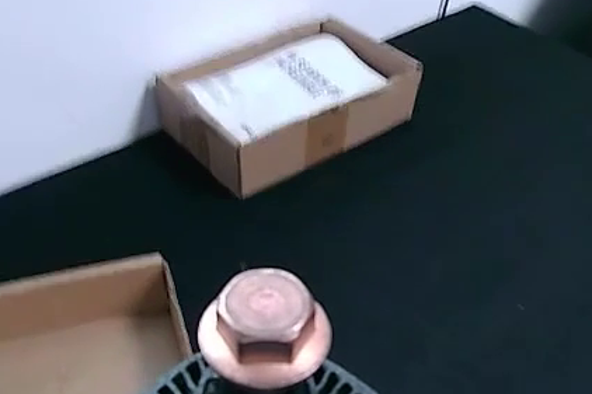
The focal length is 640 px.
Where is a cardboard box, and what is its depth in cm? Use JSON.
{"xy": [247, 168], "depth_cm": 44.5}
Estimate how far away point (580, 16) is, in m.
1.031
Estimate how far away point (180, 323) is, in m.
0.352
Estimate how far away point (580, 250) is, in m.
0.471
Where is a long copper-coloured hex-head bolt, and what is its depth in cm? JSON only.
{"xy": [263, 337], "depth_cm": 10.5}
